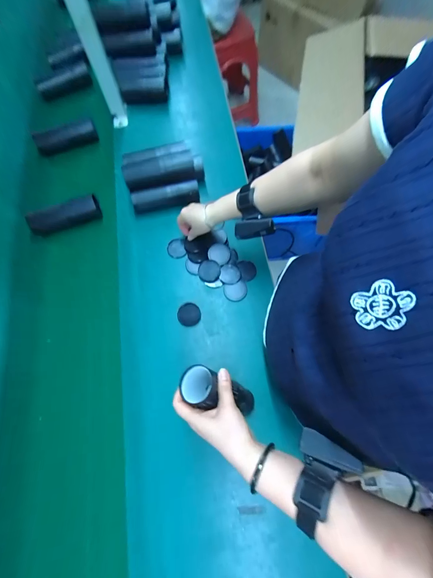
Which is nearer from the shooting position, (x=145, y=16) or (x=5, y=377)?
(x=5, y=377)

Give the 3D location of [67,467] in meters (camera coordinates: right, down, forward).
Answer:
(-0.319, 0.383, 0.562)

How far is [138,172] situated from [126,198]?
7.7 centimetres

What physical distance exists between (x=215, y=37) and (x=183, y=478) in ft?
6.811

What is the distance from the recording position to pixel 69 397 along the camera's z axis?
1.991ft

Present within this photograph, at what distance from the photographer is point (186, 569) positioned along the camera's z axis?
1.492 feet

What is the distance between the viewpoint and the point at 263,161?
1.216m

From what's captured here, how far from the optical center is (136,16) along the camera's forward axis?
105.4 centimetres

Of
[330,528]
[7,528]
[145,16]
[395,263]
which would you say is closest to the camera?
[395,263]

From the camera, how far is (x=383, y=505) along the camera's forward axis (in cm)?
27.3

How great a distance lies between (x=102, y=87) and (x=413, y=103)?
31.38 inches

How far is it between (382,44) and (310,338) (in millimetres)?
1280

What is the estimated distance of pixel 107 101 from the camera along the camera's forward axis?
75.5 cm

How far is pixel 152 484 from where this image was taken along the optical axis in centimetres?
55.4

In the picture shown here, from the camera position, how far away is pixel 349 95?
105.5cm

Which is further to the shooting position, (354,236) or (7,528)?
(7,528)

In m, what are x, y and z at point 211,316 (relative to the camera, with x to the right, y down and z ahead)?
(-0.010, 0.060, 0.570)

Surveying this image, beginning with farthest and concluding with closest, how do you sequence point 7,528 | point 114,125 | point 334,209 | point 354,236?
point 114,125 > point 7,528 > point 334,209 > point 354,236

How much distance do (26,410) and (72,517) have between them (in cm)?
24.1

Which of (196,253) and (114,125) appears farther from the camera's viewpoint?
(114,125)

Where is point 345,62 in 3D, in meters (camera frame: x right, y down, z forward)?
(0.466, -0.816, 0.976)

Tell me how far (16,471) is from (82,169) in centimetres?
83.6

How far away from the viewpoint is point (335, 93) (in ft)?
3.402
